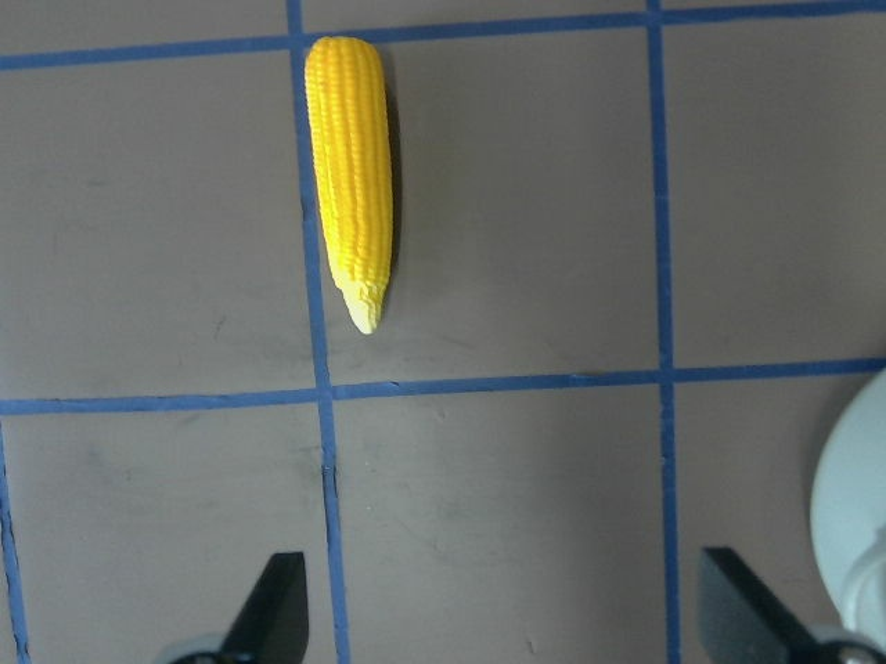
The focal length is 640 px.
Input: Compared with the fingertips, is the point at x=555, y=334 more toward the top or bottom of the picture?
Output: top
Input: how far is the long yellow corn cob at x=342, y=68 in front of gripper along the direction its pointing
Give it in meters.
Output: 0.258 m
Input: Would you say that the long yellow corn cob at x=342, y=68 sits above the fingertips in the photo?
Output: yes
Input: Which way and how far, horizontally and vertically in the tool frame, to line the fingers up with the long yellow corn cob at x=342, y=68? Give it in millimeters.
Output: 77 mm left, 196 mm up
